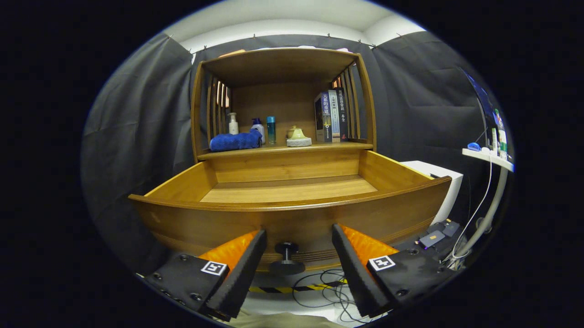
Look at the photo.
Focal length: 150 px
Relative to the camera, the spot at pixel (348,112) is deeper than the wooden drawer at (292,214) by 0.422 m.
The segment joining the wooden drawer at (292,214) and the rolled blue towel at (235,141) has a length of 0.404 m.
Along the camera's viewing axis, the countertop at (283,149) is 0.408 m out.
